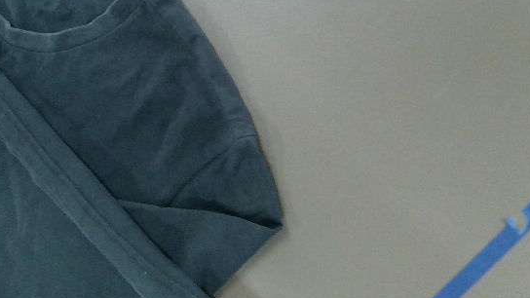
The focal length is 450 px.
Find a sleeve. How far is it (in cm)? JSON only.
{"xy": [224, 213], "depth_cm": 30.4}
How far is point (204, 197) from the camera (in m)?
0.309
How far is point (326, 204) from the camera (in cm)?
28.6
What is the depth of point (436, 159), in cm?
26.8
